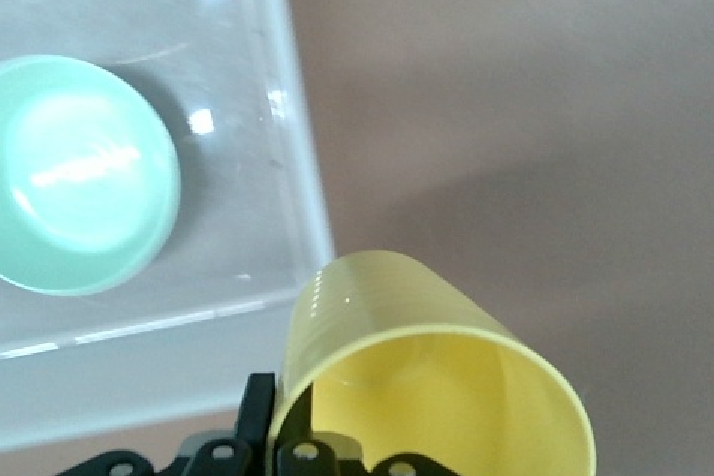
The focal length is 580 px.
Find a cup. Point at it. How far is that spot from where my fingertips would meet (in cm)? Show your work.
Where the fingertips would meet: at (278, 430), depth ≈ 16.4 cm
Cup: at (56, 171), depth ≈ 33.5 cm
Forward = object depth − fingertip depth = 33.5 − 16.4 = 17.1 cm
Right of the fingertips ≈ -13.9 cm
Down from the fingertips ≈ -8.5 cm
Straight-line distance = √(forward² + right² + down²) = √(17.1² + (-13.9)² + (-8.5)²) = 23.6 cm
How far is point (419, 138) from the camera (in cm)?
33.9
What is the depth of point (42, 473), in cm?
36.6
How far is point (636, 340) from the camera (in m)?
0.36
